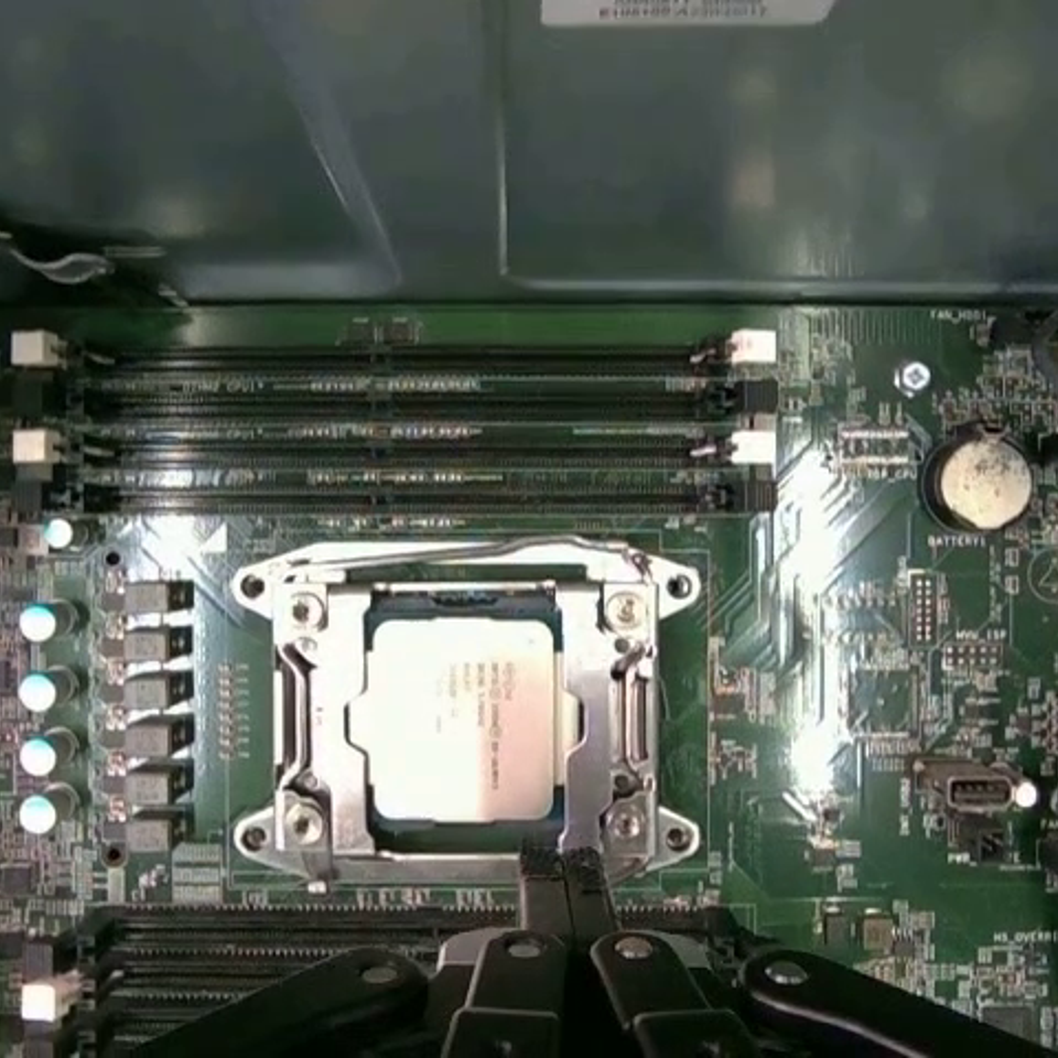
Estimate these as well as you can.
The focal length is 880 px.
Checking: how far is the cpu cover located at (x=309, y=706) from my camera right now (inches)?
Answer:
Measured from the camera, the cpu cover located at (x=309, y=706) is 7.4in away.
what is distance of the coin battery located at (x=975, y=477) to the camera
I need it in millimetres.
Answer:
The depth of the coin battery located at (x=975, y=477) is 188mm.
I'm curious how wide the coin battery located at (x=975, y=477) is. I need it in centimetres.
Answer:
The coin battery located at (x=975, y=477) is roughly 2.3cm across.
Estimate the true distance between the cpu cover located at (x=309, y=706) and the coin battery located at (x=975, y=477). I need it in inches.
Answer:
The actual distance between the cpu cover located at (x=309, y=706) and the coin battery located at (x=975, y=477) is close to 6.0in.
